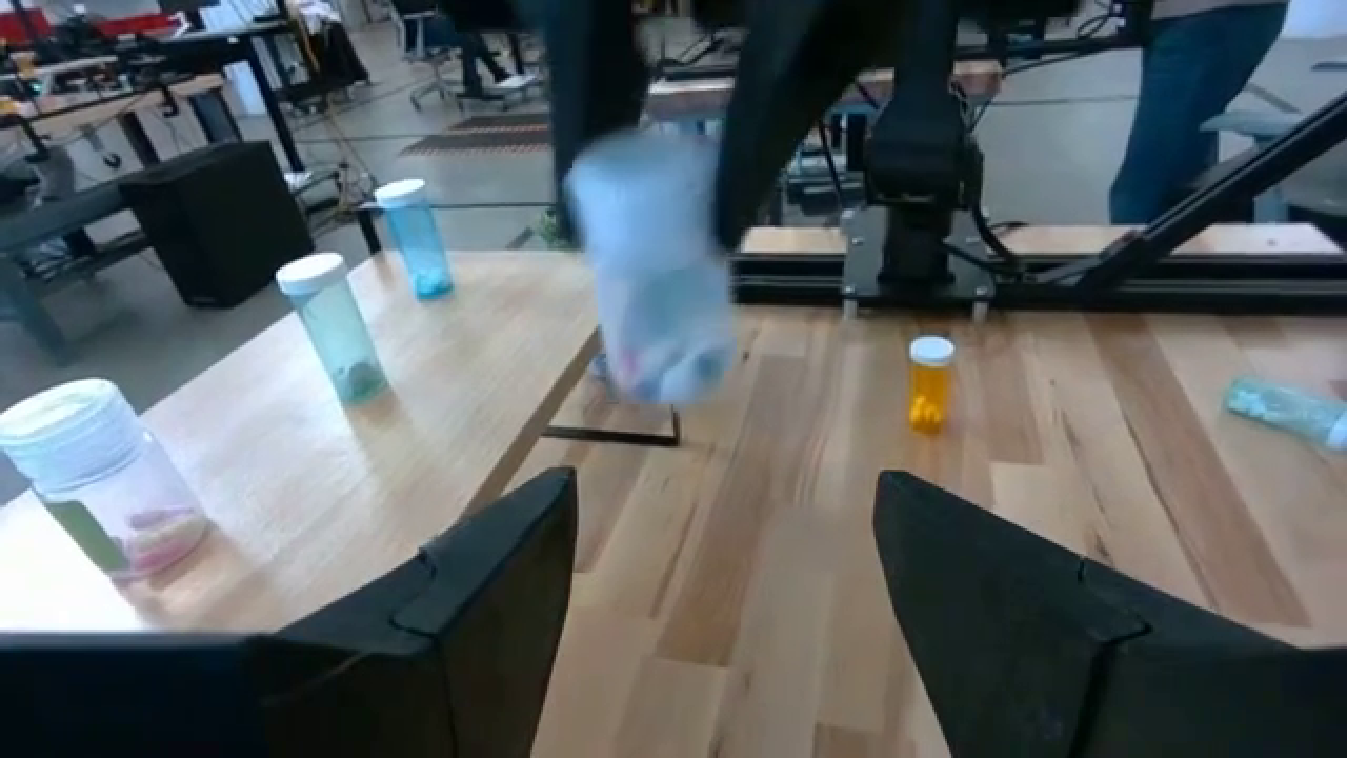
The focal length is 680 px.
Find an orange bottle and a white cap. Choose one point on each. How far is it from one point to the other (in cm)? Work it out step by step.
Orange bottle: at (933, 348), depth: about 43.8 cm
White cap: at (316, 272), depth: about 28.2 cm
Offset across the image: about 31.6 cm
Depth offset = 43.8 - 28.2 = 15.6 cm
Distance = sqrt(offset across the image^2 + depth offset^2) = sqrt(31.6^2 + 15.6^2) = 35.2 cm
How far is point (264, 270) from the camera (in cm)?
302.6
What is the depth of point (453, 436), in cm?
27.1
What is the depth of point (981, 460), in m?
0.43
